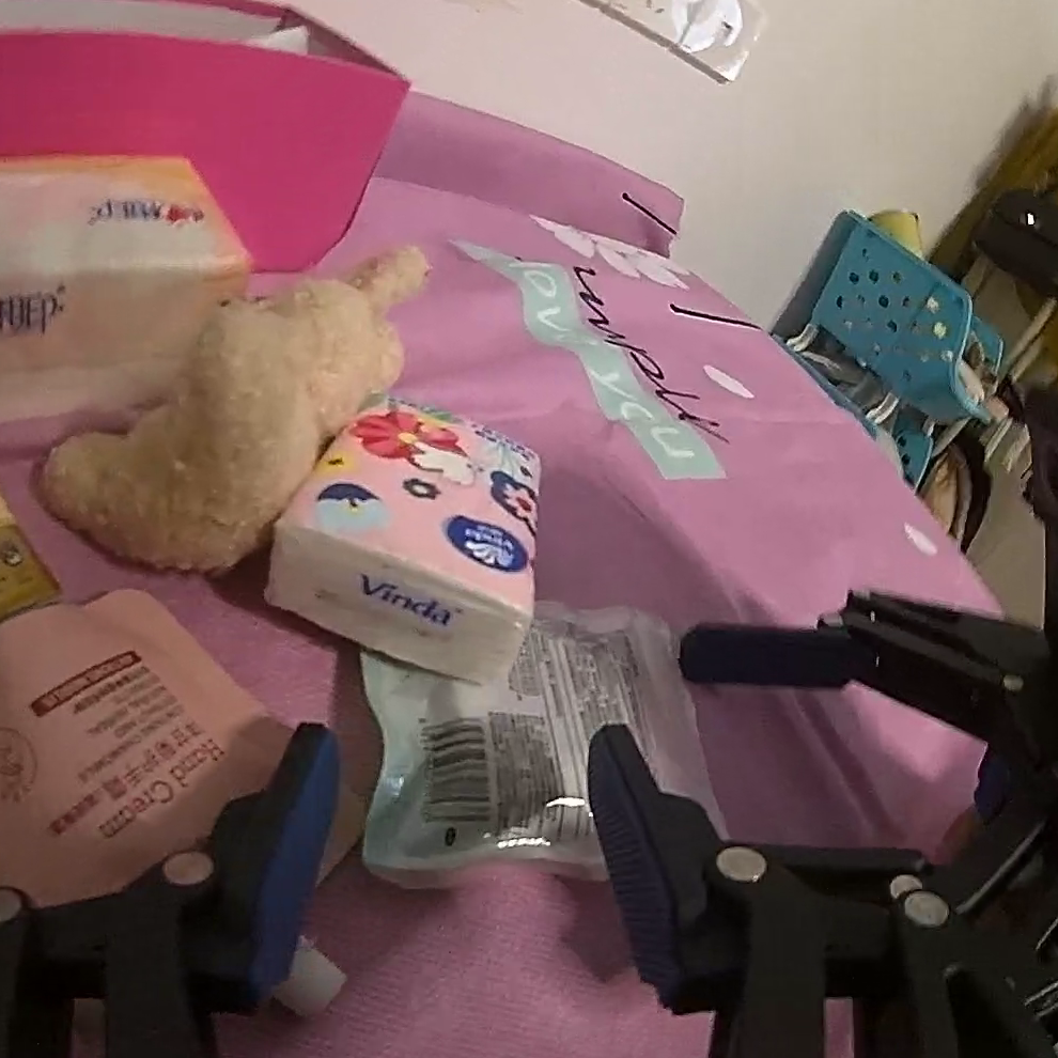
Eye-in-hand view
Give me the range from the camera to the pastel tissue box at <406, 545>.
Roughly 12.3 centimetres.

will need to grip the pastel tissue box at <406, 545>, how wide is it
My estimate is 4.9 centimetres.

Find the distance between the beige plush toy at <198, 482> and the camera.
Estimated at 11.0 centimetres.

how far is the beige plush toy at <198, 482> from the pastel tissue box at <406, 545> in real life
They're about 4.0 centimetres apart.

